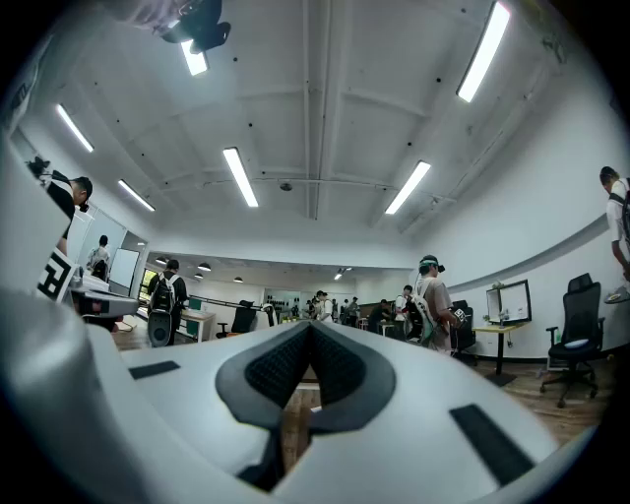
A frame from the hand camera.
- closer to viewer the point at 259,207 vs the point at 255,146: The point at 255,146
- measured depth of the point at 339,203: 3.40 meters
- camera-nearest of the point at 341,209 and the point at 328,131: The point at 328,131
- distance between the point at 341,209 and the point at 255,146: 2.34 meters
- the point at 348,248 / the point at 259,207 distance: 2.64 meters
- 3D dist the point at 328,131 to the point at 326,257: 2.56 meters
